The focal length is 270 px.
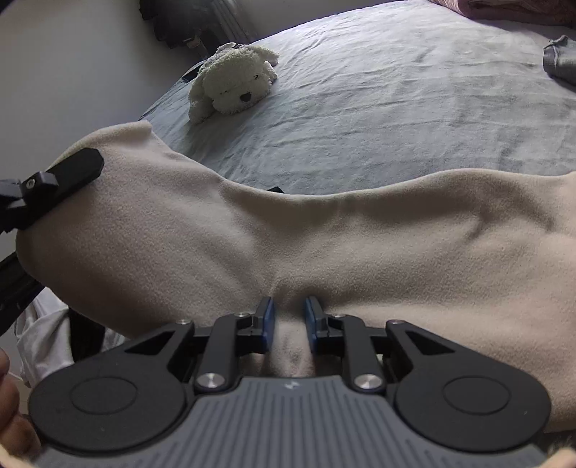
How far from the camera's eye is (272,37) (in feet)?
3.476

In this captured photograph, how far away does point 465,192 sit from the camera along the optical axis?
0.136 metres

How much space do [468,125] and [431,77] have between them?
0.425 feet

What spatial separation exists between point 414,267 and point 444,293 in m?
0.023

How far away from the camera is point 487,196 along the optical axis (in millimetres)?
136

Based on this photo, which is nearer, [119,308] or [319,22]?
[119,308]

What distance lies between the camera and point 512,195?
0.127m

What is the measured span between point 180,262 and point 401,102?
28.3 cm

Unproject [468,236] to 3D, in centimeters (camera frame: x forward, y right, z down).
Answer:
(13.5, 10.7, -0.1)

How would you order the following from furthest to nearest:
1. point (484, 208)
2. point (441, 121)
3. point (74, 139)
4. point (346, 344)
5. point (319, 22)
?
point (74, 139) > point (319, 22) > point (441, 121) > point (484, 208) > point (346, 344)

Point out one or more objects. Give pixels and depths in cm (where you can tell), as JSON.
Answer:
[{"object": "beige garment", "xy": [324, 238], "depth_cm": 16.2}, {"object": "small grey cloth", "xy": [562, 59]}, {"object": "bed", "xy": [396, 108], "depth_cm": 25.6}]

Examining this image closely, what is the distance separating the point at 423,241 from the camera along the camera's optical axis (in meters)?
0.143

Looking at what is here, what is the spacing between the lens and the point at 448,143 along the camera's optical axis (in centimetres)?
19.4

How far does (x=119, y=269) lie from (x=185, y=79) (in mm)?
1588

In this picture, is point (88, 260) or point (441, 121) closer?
point (88, 260)

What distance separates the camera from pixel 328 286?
0.471ft

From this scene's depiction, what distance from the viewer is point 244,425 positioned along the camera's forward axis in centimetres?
4.4

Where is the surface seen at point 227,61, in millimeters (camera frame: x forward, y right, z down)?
(385, -109, -311)
